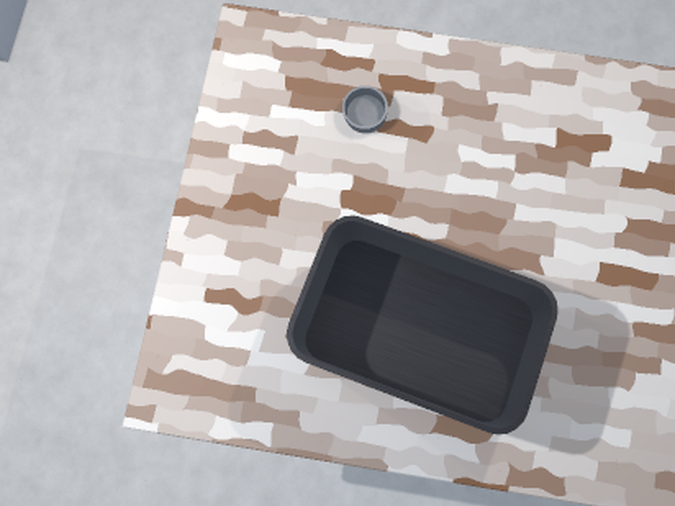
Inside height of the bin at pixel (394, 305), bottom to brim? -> about 14.1 centimeters
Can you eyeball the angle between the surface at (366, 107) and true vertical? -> about 90 deg
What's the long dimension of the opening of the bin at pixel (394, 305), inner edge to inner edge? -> about 29.8 centimeters
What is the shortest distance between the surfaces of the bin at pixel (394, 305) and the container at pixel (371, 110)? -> about 15.9 centimeters
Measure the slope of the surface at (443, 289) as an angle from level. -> about 0 deg
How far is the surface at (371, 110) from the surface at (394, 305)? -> about 30.2 centimeters
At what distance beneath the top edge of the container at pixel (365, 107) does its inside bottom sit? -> about 2.6 centimeters
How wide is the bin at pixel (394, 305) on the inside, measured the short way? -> about 18.1 centimeters
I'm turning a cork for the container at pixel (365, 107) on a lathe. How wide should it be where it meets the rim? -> about 6.2 centimeters
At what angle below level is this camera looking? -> about 80 deg
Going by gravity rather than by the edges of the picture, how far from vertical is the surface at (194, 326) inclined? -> about 90 deg
